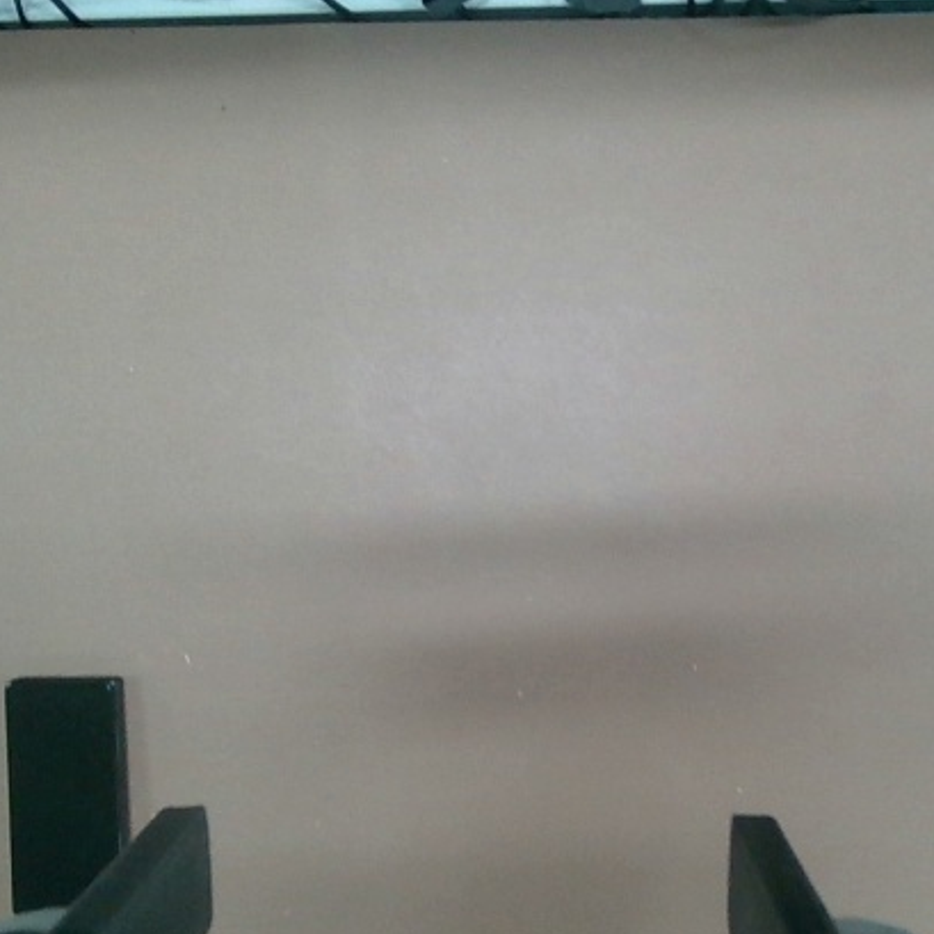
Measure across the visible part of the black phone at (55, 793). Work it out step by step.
Actual span ≈ 7.4 cm
Opposite edges: (10, 795), (127, 791)
Span in pixels = √((127 − 10)² + (795 − 791)²) = 117 px
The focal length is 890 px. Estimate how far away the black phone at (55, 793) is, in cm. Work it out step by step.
Depth = focal length × actual span ÷ span in pixels = 890 × 7.4 ÷ 117 = 56.3 cm
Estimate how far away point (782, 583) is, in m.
0.562
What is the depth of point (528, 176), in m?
0.540
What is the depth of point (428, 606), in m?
0.561
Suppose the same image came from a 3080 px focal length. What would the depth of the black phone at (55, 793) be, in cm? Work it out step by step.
Depth = focal length × actual span ÷ span in pixels = 3080 × 7.4 ÷ 117 = 194.8 cm
